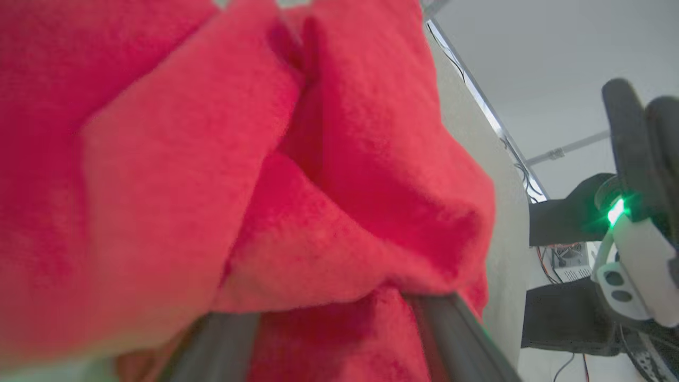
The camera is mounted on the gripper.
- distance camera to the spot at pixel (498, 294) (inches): 11
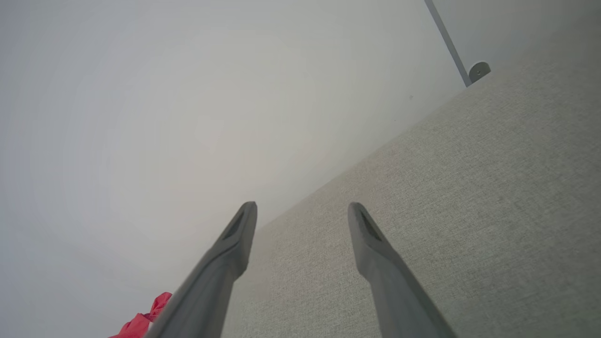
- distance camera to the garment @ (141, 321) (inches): 19
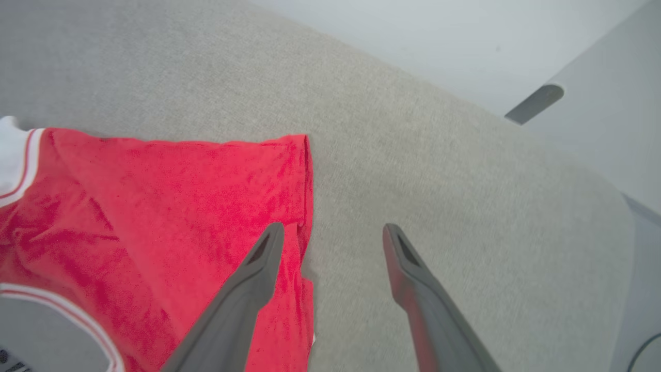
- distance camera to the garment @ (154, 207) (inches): 9
